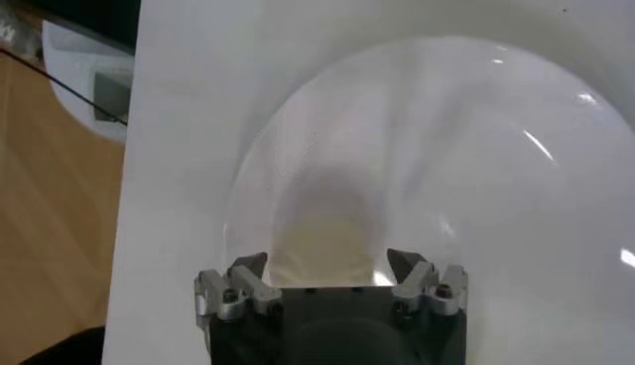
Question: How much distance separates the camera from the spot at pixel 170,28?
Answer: 28.2 centimeters

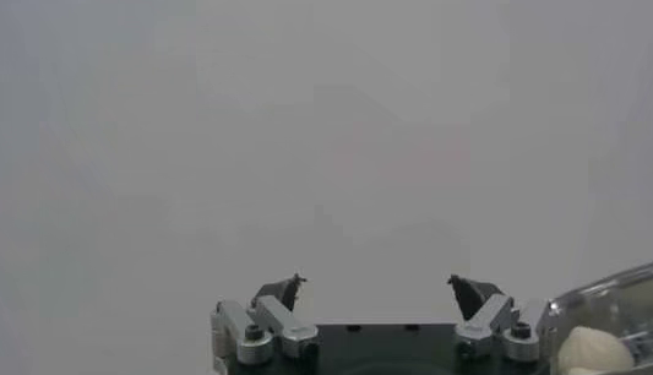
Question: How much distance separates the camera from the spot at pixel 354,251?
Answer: 71.2 centimeters

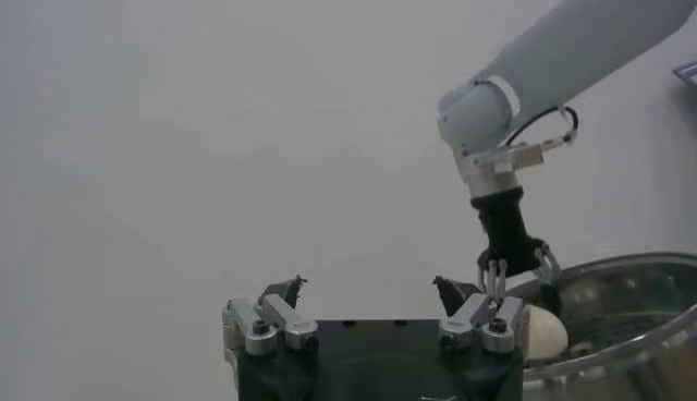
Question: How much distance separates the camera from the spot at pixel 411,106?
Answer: 77.8 centimeters

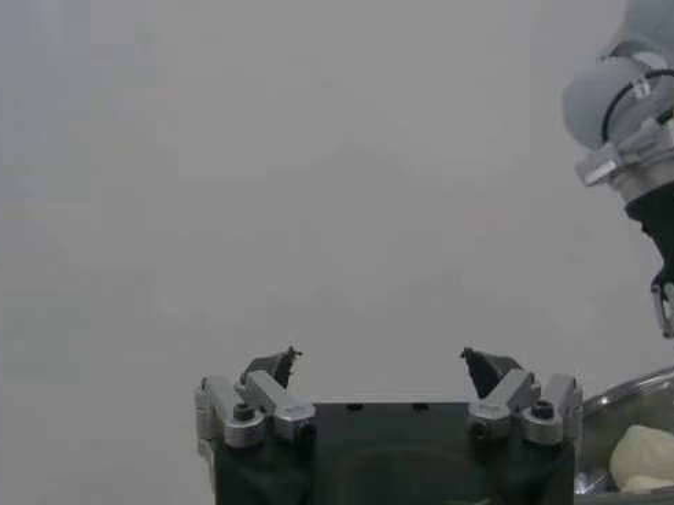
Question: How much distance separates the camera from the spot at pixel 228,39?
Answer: 77.6 centimeters

